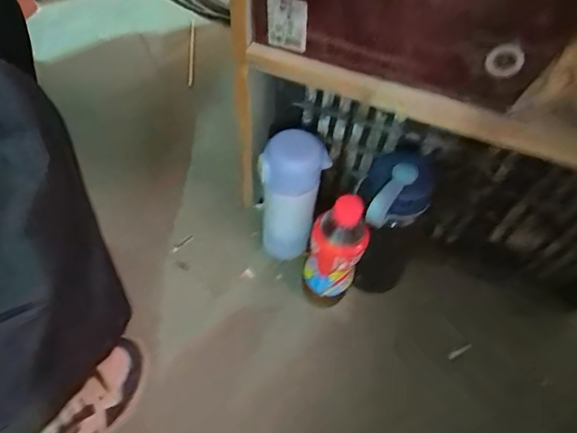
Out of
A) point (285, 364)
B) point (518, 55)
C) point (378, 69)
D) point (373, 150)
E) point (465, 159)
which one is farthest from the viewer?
point (285, 364)

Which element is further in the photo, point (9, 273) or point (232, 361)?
point (232, 361)

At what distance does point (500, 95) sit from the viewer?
37.6 centimetres

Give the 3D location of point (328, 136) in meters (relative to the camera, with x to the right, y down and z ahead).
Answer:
(0.052, -0.105, 0.557)

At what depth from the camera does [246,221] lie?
66.7 centimetres

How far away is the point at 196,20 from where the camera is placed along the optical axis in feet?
3.208

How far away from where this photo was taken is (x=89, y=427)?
0.457m

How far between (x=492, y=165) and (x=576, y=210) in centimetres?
12.6

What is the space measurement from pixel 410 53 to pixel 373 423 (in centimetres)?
45.9

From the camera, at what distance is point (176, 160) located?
2.401 ft

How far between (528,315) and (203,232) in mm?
521

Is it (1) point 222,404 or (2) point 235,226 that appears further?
(2) point 235,226

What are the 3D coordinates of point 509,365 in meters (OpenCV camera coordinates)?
(0.317, 0.215, 0.634)

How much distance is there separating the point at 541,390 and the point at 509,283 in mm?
157

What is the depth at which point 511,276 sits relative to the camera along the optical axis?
0.685 m

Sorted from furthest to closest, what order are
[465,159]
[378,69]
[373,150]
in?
[373,150]
[465,159]
[378,69]

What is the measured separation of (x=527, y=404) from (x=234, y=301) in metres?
0.441

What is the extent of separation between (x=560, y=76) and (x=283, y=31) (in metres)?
0.241

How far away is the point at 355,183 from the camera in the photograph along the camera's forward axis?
24.07 inches

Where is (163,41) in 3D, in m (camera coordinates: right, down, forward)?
(-0.289, -0.402, 0.945)

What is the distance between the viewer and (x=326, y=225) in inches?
19.04

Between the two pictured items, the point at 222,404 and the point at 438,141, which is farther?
the point at 222,404

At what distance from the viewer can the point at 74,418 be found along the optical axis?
0.449m
